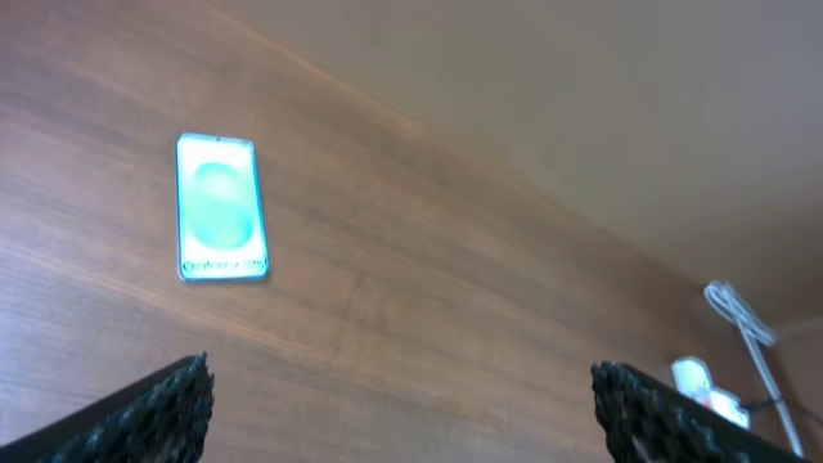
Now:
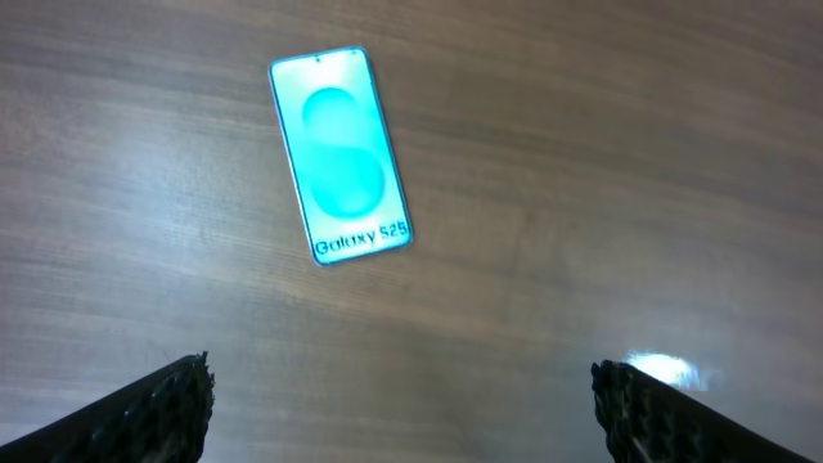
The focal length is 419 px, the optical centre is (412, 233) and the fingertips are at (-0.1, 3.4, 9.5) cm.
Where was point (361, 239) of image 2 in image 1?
[225, 266]
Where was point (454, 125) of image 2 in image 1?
[307, 209]
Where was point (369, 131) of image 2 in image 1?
[246, 197]
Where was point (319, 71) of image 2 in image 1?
[215, 150]
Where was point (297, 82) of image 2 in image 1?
[196, 152]
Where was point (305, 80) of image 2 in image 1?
[203, 152]
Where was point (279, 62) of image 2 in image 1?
[187, 134]
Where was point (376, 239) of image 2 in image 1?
[237, 268]
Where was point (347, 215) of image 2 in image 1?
[217, 247]
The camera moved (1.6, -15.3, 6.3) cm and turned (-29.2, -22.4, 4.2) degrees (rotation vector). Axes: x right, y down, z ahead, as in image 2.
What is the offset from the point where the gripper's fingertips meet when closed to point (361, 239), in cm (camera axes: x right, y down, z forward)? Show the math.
In image 1: (225, 266)
Lens distortion: small
With the camera's turn undone = (225, 266) rotated by (29.2, 22.4, -4.2) degrees = (390, 53)
Parallax in y = 53 - 239 = -186 px
Pixels from centre = 53 - 233 = -180 px
Depth = (focal length * move down - pixels from centre * move ahead) / parallax = (419 * (-15.3) - (-180) * 6.3) / (-186) = (-6410.7 - (-1134)) / (-186) = -5276.7 / (-186) = 28.4 cm
Right of the camera = (x - centre x) * depth / focal length = (361 - 412) * 28.4 / 419 = -3.5 cm
Down from the camera = (y - centre y) * depth / focal length = (239 - 233) * 28.4 / 419 = 0.4 cm
From the fingertips = (right, down, depth) - fingertips = (-3.5, 0.4, 28.4) - (-0.1, 3.4, 9.5) = (-3.4, -3.0, 18.9) cm
Would closing now pinch that exact spot? no
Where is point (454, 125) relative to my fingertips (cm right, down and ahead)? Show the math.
In image 1: (307, 209)
Lens distortion: small
With the camera's turn undone = (307, 209) rotated by (29.2, 22.4, -4.2) degrees = (463, -30)
Parallax in y = -30 - 125 = -155 px
Pixels from centre = -30 - 233 = -263 px
Depth = (focal length * move down - pixels from centre * move ahead) / parallax = (419 * (-15.3) - (-263) * 6.3) / (-155) = (-6410.7 - (-1656.9)) / (-155) = -4753.8 / (-155) = 30.7 cm
Right of the camera = (x - centre x) * depth / focal length = (454 - 412) * 30.7 / 419 = 3.1 cm
Down from the camera = (y - centre y) * depth / focal length = (125 - 233) * 30.7 / 419 = -7.9 cm
From the fingertips = (right, down, depth) - fingertips = (3.1, -7.9, 30.7) - (-0.1, 3.4, 9.5) = (3.2, -11.3, 21.2) cm
Would closing now pinch that exact spot? no
